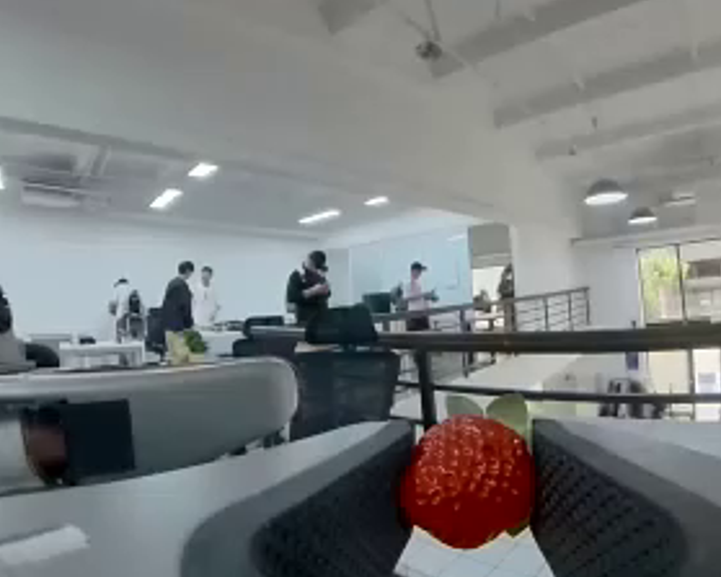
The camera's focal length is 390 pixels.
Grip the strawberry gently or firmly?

Gently

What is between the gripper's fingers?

A red strawberry is between the gripper's two dark textured fingers.

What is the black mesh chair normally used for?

It is used for sitting on, usually at a desk.

Checking: how far is the surface at column 476, row 231 from my camera right now?

approximately 18.7 ft

From the camera, how far is the red strawberry at column 469, row 485?

approximately 0.3 ft

Could you tell me how far apart the red strawberry at column 469, row 485 and the surface at column 202, row 252 really are?

approximately 23.2 ft

